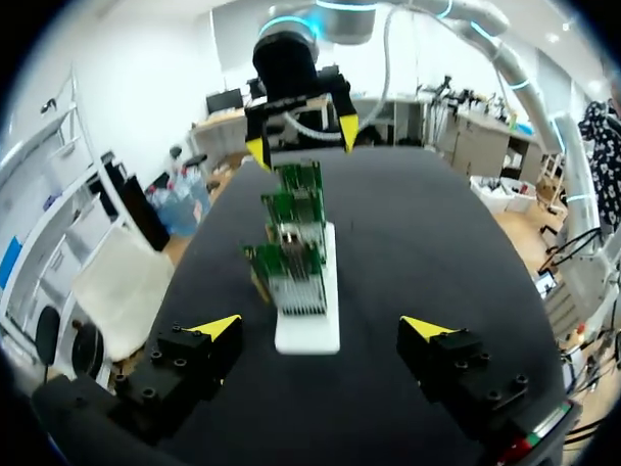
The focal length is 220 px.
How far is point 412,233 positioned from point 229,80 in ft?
11.231

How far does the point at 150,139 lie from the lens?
168.0cm

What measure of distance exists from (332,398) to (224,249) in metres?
0.315

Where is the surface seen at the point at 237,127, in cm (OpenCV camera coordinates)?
(-112.6, -162.1, 287.7)

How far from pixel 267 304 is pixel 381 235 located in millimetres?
223

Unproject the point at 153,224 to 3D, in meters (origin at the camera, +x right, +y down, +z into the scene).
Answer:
(-1.379, -0.089, 1.523)

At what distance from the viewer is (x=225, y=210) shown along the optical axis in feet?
1.629

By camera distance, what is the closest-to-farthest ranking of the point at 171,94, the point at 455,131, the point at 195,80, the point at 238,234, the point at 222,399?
the point at 222,399 → the point at 238,234 → the point at 455,131 → the point at 171,94 → the point at 195,80

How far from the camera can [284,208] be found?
23.4cm

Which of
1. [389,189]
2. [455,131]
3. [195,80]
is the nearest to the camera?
[389,189]

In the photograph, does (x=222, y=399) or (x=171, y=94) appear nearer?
(x=222, y=399)

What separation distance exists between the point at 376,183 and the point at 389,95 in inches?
91.82

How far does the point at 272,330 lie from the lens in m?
0.259

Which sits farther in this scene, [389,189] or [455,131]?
[455,131]

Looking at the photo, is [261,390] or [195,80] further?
[195,80]

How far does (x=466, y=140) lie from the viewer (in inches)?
58.09

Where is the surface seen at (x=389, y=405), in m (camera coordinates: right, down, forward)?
(0.084, 0.187, 0.166)

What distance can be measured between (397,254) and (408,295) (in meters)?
0.078

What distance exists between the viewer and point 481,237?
0.322m

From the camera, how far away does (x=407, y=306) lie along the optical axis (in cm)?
25.8

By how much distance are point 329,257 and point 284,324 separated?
0.426 ft

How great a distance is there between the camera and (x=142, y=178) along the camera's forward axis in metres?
1.658

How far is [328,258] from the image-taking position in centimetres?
33.7
